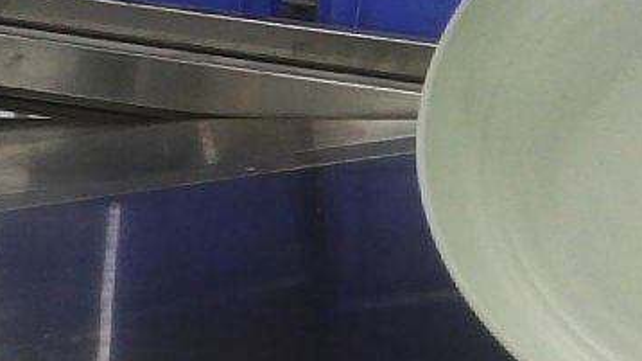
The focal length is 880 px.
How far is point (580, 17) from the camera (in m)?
0.311
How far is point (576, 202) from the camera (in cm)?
27.7
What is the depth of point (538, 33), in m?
0.309
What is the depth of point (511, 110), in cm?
30.0
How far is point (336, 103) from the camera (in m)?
0.662
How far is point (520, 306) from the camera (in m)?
0.260
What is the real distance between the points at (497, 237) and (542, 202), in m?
0.020
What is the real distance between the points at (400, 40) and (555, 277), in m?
0.484
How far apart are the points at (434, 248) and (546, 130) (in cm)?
7.1
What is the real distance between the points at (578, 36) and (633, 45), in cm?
1.9
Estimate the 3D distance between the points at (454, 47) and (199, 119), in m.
0.398
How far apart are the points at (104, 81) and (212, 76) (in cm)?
8.6
